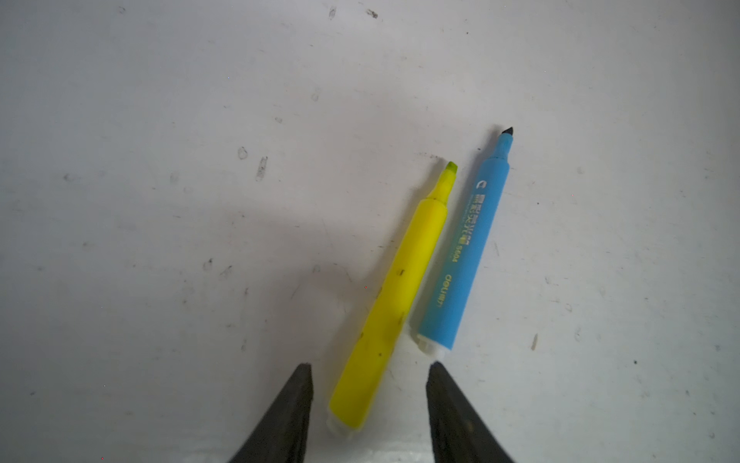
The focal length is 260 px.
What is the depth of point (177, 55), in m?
0.122
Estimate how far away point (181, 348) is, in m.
0.100
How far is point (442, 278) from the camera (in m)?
0.121
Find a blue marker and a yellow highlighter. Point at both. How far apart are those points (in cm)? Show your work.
Blue marker: pixel (465, 257), depth ≈ 12.1 cm
Yellow highlighter: pixel (394, 296), depth ≈ 11.0 cm
Difference in the image plane ≈ 3.7 cm
Depth difference = 12.1 − 11.0 = 1.1 cm
Straight-line distance = √(difference in the image plane² + depth difference²) = √(3.7² + 1.1²) = 3.9 cm
